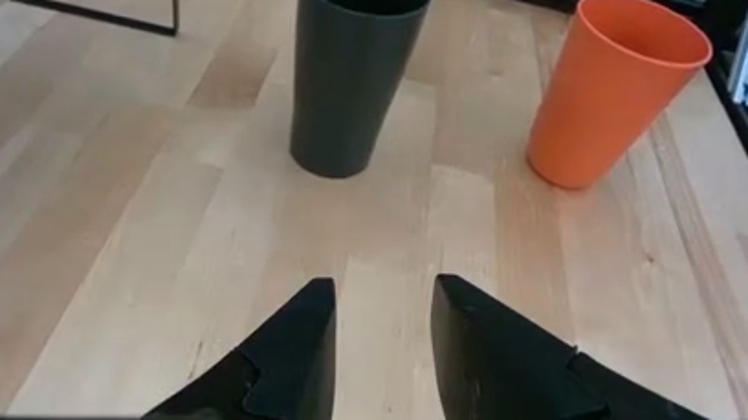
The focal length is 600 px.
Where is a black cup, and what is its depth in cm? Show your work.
Position in the image: (351, 90)
Endpoints: (295, 60), (403, 69)
Span in the image = √((403 - 295)² + (69 - 60)²) = 108 px
True span ≈ 6.6 cm
Distance = focal length · true span / span in the image = 600 · 6.6 / 108 = 36.7 cm
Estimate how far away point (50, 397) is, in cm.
28.3
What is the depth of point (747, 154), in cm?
53.4
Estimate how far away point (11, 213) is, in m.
0.351
